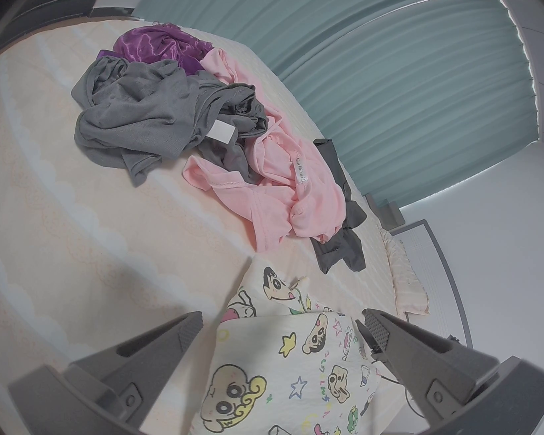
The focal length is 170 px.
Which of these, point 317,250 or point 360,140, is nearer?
point 317,250

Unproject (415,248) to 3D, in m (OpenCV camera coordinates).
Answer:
(1.292, 0.259, 1.235)

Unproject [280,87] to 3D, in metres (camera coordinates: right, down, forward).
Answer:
(0.037, -0.690, 0.792)

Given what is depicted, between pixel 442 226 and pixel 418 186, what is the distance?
1.603 feet

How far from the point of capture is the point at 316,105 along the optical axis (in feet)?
3.90

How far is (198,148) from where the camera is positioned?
18.9cm

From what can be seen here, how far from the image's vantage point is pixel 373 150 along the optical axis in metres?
1.32

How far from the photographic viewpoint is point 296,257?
0.852 feet

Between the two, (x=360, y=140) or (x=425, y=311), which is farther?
(x=360, y=140)

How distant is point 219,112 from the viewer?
159 mm

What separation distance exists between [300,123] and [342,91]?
782mm

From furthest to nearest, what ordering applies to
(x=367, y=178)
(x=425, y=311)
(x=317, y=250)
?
(x=367, y=178), (x=425, y=311), (x=317, y=250)

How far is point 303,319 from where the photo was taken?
146 millimetres

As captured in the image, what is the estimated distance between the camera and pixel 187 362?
9.6cm

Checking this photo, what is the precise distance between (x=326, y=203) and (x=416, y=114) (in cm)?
153.8

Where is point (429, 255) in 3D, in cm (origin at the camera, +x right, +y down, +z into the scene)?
(135.1, 30.4, 111.3)

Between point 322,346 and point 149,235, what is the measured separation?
201 mm

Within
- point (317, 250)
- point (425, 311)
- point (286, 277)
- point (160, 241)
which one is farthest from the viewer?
point (425, 311)

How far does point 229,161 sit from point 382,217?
1943 millimetres

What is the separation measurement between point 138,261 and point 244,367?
0.11 m

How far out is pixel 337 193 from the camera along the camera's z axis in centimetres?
29.1

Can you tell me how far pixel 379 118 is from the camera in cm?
112.6

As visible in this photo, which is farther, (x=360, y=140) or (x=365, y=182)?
(x=365, y=182)
